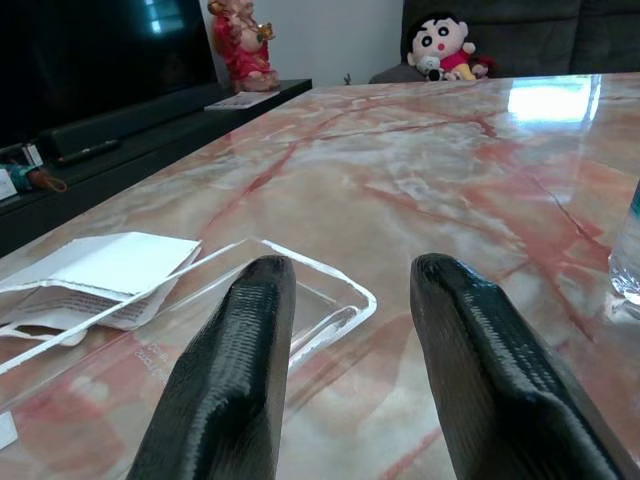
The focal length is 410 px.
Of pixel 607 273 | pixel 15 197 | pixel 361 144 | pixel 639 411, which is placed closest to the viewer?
pixel 639 411

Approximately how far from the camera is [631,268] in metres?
0.206

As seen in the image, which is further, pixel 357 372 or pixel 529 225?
pixel 529 225

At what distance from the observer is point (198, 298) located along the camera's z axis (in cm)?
24.5

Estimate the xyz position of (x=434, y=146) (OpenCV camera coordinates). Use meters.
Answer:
(0.123, -0.096, 0.440)

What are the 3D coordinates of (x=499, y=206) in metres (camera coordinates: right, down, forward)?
(0.135, -0.021, 0.306)

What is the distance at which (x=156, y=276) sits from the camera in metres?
0.248

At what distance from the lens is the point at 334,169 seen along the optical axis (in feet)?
1.357

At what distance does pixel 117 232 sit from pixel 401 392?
0.929 feet

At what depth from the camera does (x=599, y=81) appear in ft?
2.056

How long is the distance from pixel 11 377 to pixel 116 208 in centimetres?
22.4

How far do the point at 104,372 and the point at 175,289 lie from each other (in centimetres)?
6.6

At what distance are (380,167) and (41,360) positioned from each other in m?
0.310

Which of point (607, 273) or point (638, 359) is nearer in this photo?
point (638, 359)

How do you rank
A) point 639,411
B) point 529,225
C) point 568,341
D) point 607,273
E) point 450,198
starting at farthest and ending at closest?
1. point 450,198
2. point 529,225
3. point 607,273
4. point 568,341
5. point 639,411

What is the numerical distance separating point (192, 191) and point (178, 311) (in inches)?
7.95

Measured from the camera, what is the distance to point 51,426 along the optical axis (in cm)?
17.7

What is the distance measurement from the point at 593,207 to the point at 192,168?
40.2 cm

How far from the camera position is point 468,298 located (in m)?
0.073

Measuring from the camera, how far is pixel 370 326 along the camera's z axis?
0.209 meters

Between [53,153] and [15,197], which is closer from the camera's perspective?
[15,197]

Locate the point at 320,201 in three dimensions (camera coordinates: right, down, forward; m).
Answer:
(-0.001, -0.028, 0.349)

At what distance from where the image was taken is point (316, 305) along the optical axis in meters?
0.224
